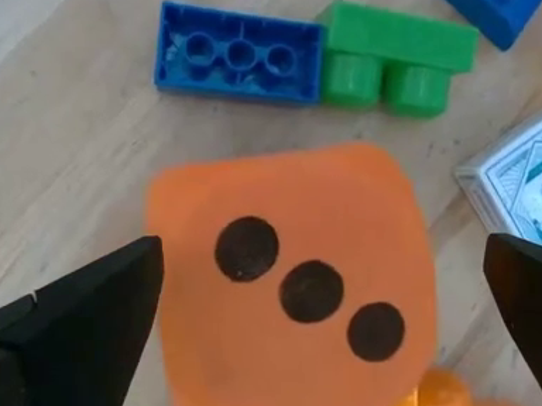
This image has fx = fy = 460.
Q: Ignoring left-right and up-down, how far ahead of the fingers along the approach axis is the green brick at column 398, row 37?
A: Something like 93 millimetres.
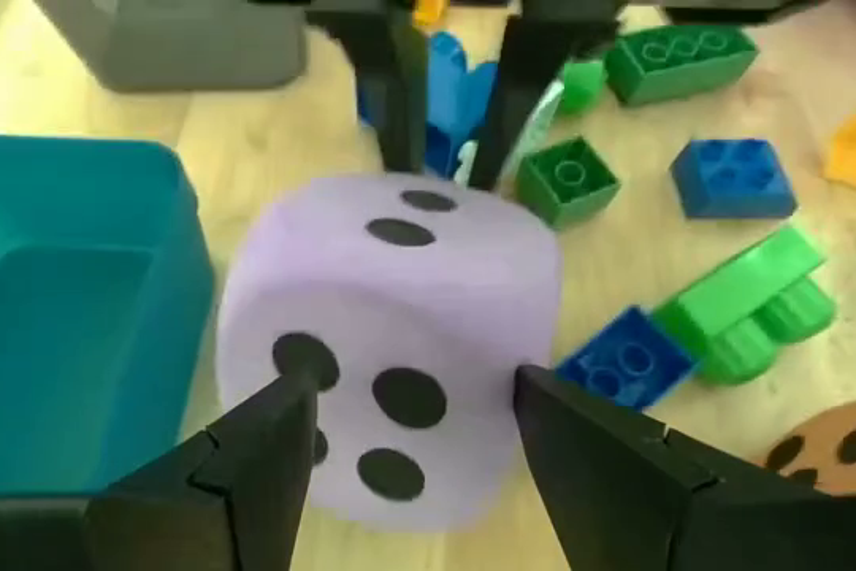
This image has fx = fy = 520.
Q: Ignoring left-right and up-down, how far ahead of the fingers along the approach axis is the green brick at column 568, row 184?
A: Something like 129 millimetres.
